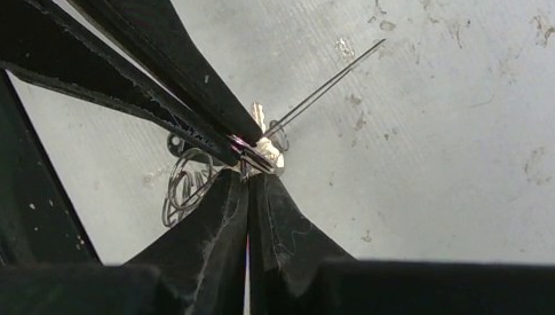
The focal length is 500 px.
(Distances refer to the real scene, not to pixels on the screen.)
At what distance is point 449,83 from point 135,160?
228 millimetres

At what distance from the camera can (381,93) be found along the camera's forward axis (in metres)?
0.346

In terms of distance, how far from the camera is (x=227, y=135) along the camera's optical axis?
144mm

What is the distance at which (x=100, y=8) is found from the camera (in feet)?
0.346

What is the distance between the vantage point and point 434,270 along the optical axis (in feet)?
0.115

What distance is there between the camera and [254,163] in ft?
0.501

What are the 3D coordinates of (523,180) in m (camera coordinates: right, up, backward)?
(0.168, -0.015, -0.346)

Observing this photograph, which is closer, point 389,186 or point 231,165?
point 231,165

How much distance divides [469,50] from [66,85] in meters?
0.299

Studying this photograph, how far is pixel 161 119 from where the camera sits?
0.126m

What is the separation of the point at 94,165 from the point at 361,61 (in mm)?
206

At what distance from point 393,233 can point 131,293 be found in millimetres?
329

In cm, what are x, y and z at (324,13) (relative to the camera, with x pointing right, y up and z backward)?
(3.3, 10.1, -34.3)

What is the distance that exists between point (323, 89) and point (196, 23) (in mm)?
102

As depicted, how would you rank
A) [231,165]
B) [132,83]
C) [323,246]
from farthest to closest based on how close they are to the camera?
[231,165]
[132,83]
[323,246]

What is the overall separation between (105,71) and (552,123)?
32.4cm

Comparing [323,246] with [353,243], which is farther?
[353,243]

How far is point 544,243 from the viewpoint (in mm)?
349

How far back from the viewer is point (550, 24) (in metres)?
0.338

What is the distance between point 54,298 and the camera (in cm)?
3.3

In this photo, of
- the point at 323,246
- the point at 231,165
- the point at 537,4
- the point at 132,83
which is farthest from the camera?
the point at 537,4

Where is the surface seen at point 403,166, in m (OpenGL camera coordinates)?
(0.087, -0.006, -0.349)

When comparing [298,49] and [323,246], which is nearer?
[323,246]
